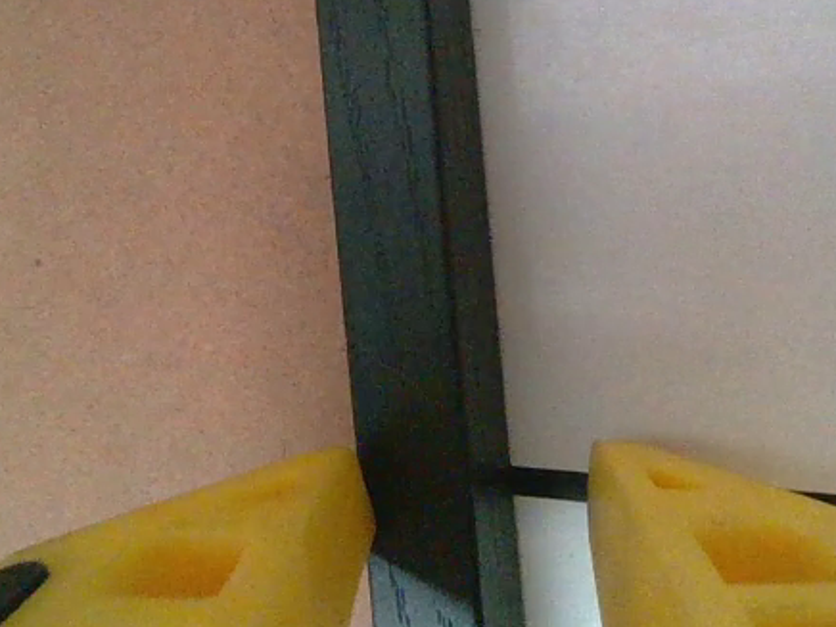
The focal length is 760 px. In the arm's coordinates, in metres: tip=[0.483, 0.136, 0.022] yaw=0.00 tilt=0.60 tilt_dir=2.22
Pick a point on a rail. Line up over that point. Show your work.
Rail: at (394, 179)
Going straight down, the gripper lands at: (466, 485)
Gap right in the image: about -0.008 m
Gap up in the image: about 0.038 m
Image right, in the arm's axes = (cos(yaw), sin(yaw)) = (cos(0.00), sin(0.00)) = (1.000, 0.000)
Image up, in the arm's axes = (-sin(yaw), cos(yaw)) = (0.000, 1.000)
Move = gap right * image right + gap up * image up = -0.008 * (1.000, 0.000) + 0.038 * (0.000, 1.000) = (-0.008, 0.038) m
New position = tip + move = (0.483, 0.136) + (-0.008, 0.038) = (0.475, 0.174) m
Distance to move = sqrt((-0.008)^2 + 0.038^2) = 0.039 m
Already lined up (within 0.02 m)? 0.039 >= 0.02, so no
